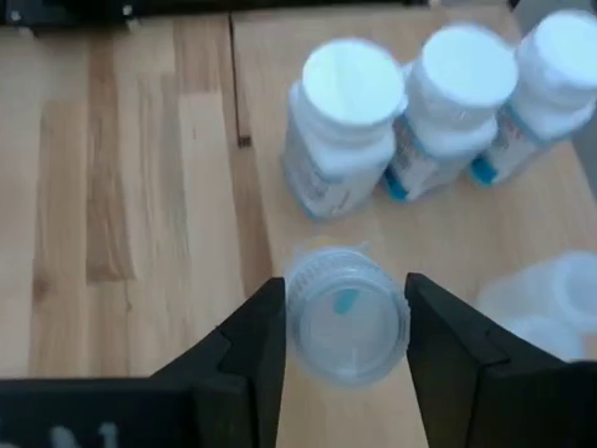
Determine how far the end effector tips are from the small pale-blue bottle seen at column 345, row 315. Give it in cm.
1 cm
